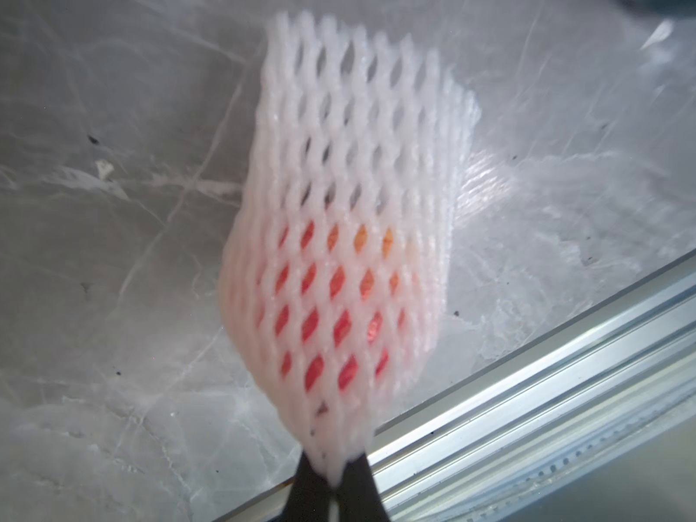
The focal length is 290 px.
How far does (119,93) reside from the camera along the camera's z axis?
4.17 inches

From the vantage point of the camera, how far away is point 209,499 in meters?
0.188

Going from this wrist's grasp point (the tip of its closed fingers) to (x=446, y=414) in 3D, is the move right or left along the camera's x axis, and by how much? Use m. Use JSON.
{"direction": "right", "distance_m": 0.069}

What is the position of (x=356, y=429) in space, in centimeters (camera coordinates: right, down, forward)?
(0.2, 4.5, 8.4)

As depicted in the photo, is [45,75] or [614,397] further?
[614,397]

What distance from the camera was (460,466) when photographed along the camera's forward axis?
221 mm

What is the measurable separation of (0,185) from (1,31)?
0.052 metres

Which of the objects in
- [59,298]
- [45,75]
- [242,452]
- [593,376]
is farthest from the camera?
[593,376]

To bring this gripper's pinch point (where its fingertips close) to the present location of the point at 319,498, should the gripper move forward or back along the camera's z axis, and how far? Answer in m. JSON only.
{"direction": "back", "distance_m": 0.035}

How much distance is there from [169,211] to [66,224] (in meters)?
0.042

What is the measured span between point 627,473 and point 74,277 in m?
0.408

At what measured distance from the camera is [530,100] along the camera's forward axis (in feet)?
0.442

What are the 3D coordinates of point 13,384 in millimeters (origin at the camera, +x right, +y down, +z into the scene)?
(-167, 58, 138)

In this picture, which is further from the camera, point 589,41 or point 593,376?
point 593,376

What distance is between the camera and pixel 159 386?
15.3 centimetres

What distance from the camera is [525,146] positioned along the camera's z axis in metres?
0.142

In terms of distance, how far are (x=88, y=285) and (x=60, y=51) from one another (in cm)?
8.8

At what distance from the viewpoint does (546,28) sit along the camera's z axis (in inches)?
4.94

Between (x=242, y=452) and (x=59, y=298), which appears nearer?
(x=59, y=298)

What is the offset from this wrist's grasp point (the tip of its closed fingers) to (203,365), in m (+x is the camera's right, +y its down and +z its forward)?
(-0.073, 0.003, 0.056)

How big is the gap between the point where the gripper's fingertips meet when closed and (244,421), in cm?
10.1

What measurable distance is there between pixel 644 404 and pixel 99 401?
35.9 cm

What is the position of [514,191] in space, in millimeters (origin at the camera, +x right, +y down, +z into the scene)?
(82, -32, 149)

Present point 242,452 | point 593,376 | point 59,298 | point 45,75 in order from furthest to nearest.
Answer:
1. point 593,376
2. point 242,452
3. point 59,298
4. point 45,75

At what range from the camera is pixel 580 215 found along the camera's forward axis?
16.1cm

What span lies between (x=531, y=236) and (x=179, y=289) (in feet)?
0.594

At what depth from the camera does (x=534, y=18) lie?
0.123 meters
